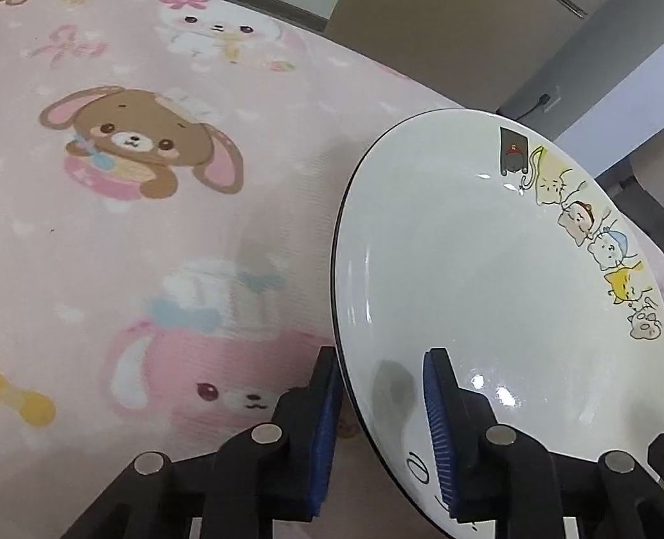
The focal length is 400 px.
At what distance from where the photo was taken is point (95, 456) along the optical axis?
93 millimetres

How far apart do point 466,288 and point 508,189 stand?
66 millimetres

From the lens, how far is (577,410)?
0.16m

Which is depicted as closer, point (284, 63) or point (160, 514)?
point (160, 514)

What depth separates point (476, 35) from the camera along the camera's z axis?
786mm

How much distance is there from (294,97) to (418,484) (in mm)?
168

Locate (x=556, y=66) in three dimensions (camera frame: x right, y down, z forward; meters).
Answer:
(0.807, -0.754, 1.139)

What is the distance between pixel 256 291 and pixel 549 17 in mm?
950

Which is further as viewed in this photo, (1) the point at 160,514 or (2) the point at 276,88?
(2) the point at 276,88

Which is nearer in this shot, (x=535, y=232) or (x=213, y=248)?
(x=213, y=248)

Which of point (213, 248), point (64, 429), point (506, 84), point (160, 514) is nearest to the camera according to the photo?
point (160, 514)

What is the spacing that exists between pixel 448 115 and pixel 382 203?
0.192ft

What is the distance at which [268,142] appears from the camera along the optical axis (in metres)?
0.16

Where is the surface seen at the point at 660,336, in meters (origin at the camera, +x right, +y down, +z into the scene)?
(0.184, 0.041, 0.165)

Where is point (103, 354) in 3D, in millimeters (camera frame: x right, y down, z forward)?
(-72, 27, 107)

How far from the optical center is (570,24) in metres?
0.66

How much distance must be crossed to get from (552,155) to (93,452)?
0.24 metres

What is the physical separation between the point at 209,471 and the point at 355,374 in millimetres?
46

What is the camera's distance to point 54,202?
0.386ft

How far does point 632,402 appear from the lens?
158 mm

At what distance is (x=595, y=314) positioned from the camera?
0.18 meters

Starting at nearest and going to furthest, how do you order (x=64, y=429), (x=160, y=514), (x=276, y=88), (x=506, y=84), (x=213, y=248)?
(x=160, y=514) < (x=64, y=429) < (x=213, y=248) < (x=276, y=88) < (x=506, y=84)

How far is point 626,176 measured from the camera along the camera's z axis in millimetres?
1424
